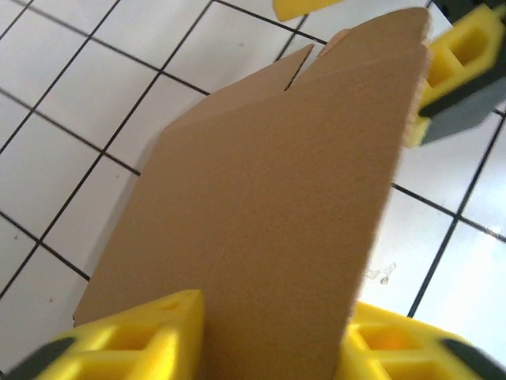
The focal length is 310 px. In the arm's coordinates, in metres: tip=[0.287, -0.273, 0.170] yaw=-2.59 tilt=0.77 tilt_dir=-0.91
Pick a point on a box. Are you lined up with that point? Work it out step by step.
Box: pixel (269, 199)
Going straight down, the gripper lands at: (256, 305)
Offset right in the picture ≈ 0.005 m
Offset up in the picture ≈ 0.031 m
Picture right, in the arm's axes = (cos(yaw), sin(yaw)) = (cos(-2.59), sin(-2.59)) = (-0.852, -0.524)
Picture up, in the arm's axes = (-sin(yaw), cos(yaw)) = (0.524, -0.852)
Move = offset right × picture right + offset up × picture up = 0.005 × (-0.852, -0.524) + 0.031 × (0.524, -0.852) = (0.012, -0.029) m
Target = tip + move = (0.287, -0.273) + (0.012, -0.029) = (0.299, -0.302) m
Distance to move = √(0.012² + (-0.029)²) = 0.031 m
Lined up (within 0.02 m)? 0.031 ≥ 0.02, so no
